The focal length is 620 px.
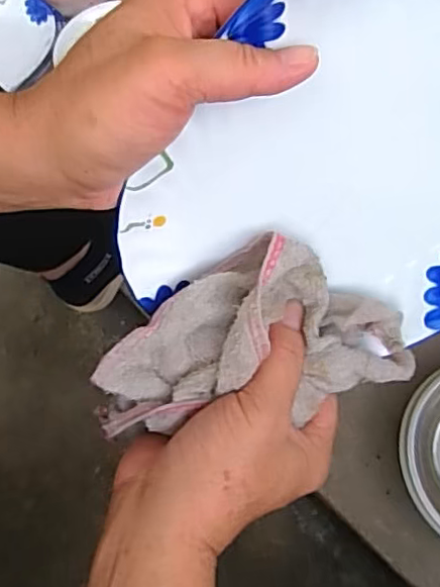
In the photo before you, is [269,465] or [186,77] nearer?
[186,77]

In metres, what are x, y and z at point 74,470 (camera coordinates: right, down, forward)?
(-0.182, 0.219, 0.812)

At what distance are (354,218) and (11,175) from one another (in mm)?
167

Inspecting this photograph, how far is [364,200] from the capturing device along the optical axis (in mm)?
308

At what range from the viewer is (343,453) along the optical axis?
28.61 inches

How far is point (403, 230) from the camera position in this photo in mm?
312

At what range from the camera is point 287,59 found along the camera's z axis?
0.237 metres

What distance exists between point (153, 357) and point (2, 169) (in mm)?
125

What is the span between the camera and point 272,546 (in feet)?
2.532

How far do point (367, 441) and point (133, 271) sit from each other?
493 millimetres

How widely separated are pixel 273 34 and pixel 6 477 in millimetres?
721

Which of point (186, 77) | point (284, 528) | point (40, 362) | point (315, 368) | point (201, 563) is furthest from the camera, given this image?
point (40, 362)

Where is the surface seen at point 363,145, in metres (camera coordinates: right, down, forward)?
(0.071, -0.073, 0.292)

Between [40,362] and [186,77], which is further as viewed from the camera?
[40,362]

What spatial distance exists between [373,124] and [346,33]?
48 mm

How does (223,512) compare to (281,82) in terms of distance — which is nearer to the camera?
(281,82)

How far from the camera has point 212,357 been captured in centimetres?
31.7

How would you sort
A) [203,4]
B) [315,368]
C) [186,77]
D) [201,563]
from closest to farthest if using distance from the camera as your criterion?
[186,77]
[203,4]
[201,563]
[315,368]

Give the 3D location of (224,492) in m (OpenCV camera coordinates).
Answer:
(0.003, 0.088, 0.288)

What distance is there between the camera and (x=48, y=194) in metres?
0.262

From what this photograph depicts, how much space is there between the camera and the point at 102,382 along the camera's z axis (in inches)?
12.49

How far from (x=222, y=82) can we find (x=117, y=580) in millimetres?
215

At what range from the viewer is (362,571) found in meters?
0.748
